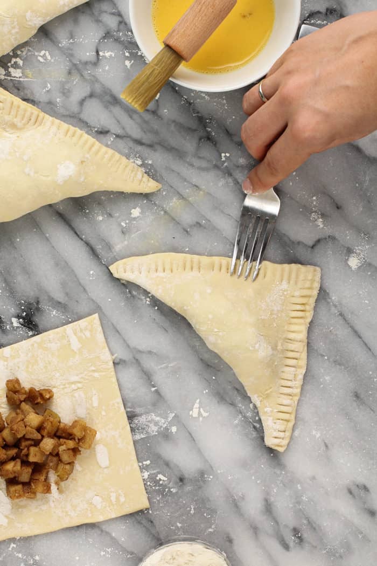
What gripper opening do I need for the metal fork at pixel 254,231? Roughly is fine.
Approximately 2 centimeters.

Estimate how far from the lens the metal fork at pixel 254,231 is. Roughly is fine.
Approximately 51 centimeters.

